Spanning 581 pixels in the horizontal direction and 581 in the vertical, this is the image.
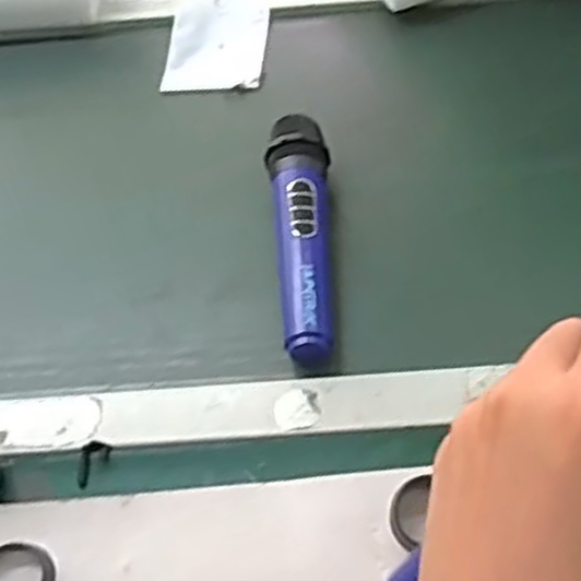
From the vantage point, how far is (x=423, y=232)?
2.131 feet

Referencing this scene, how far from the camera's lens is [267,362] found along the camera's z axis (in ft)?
1.841

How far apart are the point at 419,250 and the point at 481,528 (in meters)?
0.432

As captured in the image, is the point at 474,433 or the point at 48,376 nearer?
the point at 474,433

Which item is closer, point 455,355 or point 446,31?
point 455,355

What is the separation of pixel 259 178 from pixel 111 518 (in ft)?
0.895

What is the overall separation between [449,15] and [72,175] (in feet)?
1.215

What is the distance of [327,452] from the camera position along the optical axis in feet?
1.690

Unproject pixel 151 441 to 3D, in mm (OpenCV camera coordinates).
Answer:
(-84, 93, 541)

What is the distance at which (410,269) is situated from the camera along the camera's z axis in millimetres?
634

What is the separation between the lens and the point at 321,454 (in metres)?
0.514

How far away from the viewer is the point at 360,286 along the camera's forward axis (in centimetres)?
61.6

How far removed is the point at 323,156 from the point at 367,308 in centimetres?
12.1

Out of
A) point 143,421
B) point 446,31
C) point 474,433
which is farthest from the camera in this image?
point 446,31

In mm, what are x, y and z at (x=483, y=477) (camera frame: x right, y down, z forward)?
(54, 52, 230)

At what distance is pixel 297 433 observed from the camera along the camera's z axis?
20.79 inches

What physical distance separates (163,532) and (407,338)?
21.5 cm

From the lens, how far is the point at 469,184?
0.675 meters

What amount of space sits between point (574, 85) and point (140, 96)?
0.403 metres

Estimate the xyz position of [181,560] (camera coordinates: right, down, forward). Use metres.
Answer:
(-0.059, 0.151, 0.492)

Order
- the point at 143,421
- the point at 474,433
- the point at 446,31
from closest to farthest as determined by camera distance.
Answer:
the point at 474,433 → the point at 143,421 → the point at 446,31

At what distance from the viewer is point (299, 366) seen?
0.558 metres
